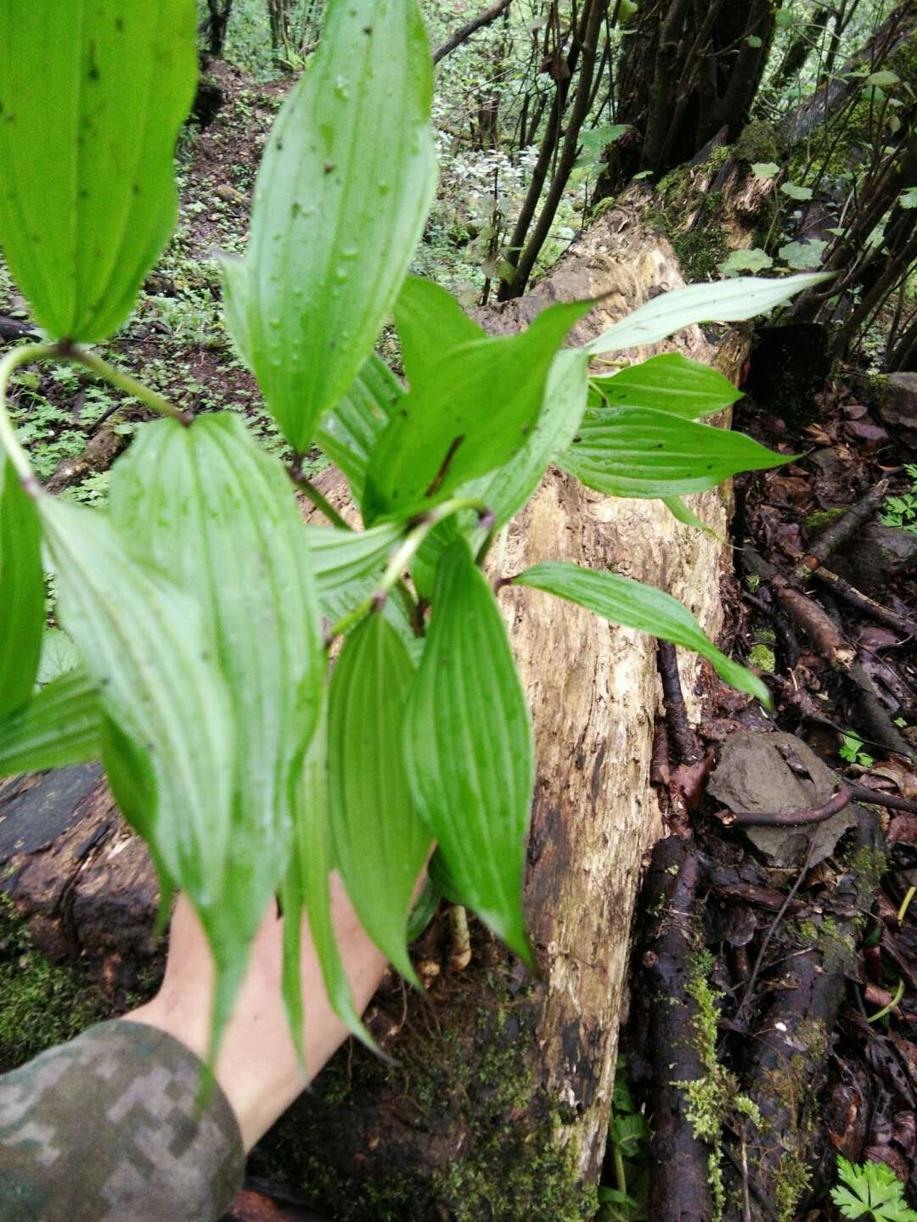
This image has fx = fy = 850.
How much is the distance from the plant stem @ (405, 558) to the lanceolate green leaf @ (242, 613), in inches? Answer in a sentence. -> From the plant stem @ (405, 558) to the lanceolate green leaf @ (242, 613) it is 1.8 in.
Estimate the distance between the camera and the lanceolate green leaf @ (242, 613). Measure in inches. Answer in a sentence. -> The estimated depth of the lanceolate green leaf @ (242, 613) from the camera is 6.9 in.
